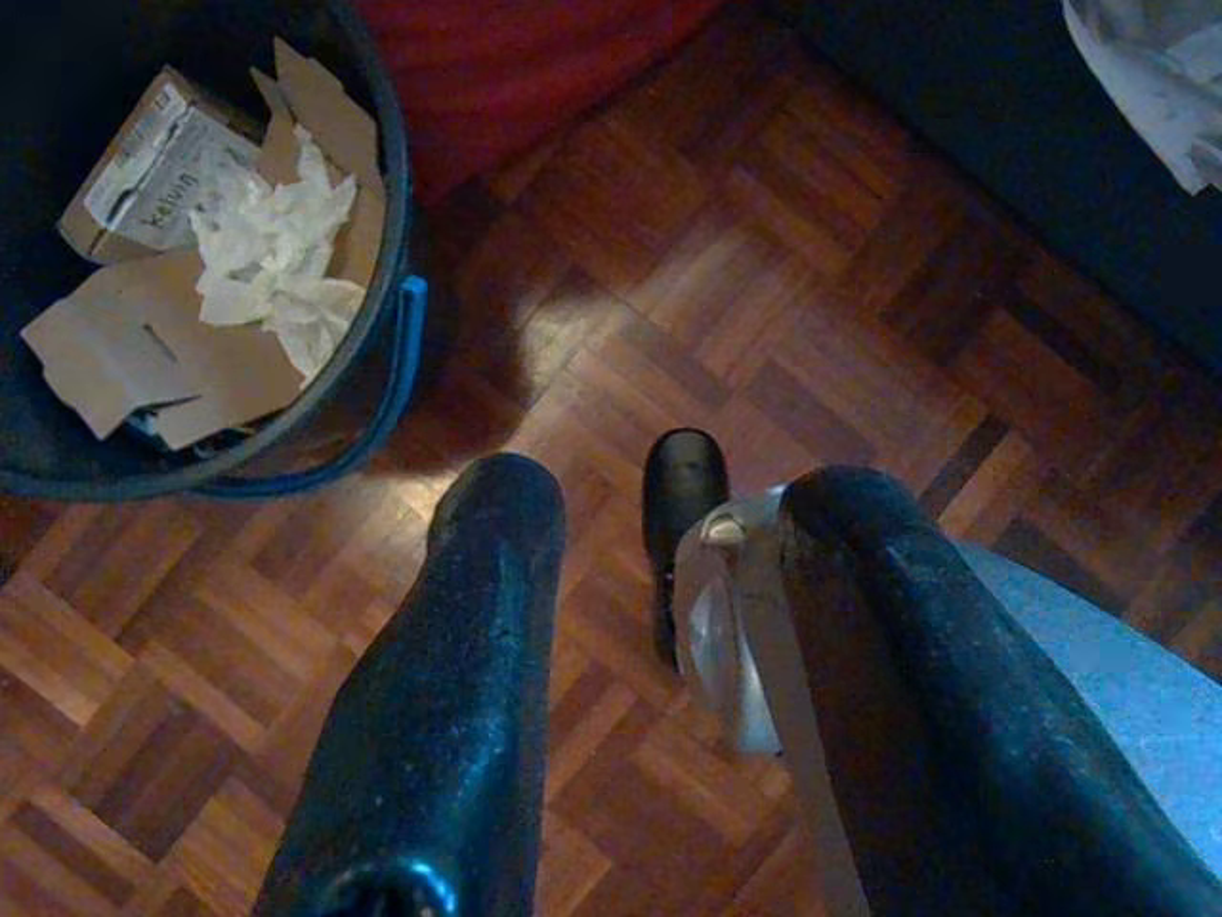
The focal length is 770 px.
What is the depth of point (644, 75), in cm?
63.3
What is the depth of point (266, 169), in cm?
52.4
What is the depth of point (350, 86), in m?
0.431
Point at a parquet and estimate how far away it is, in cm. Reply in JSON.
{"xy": [736, 253], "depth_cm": 63.9}
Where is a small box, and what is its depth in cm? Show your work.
Position in the image: (128, 211)
Edges: (108, 262), (219, 99)
Span in the image = √((219 − 108)² + (262 − 99)²) = 197 px
Physical span ≈ 13.1 cm
Depth = focal length × physical span ÷ span in the image = 770 × 13.1 ÷ 197 = 51.2 cm
